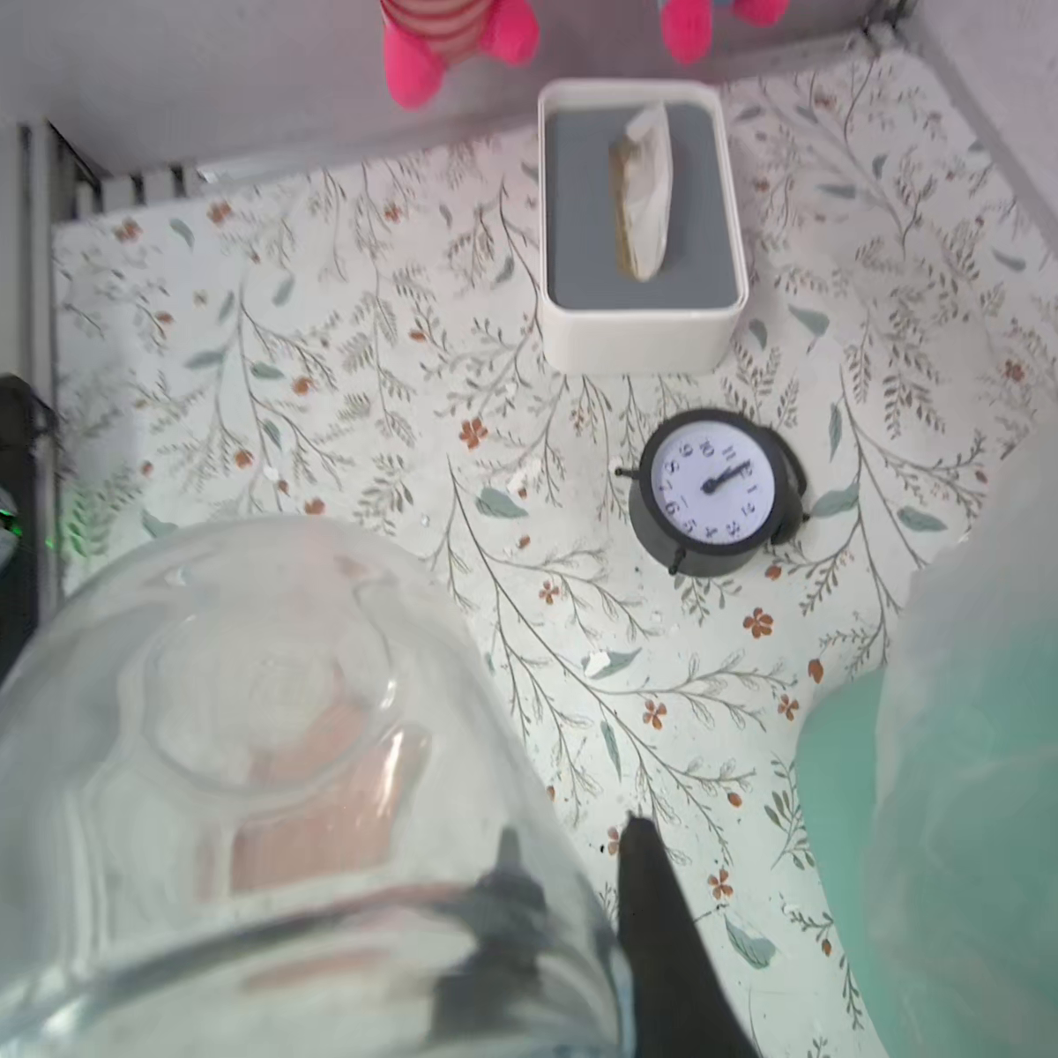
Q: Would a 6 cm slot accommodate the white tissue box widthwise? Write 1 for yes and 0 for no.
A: 0
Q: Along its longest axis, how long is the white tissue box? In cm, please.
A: 19.1 cm
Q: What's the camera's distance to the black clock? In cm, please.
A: 34.5 cm
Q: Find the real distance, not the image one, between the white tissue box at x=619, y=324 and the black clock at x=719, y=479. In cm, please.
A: 10.3 cm
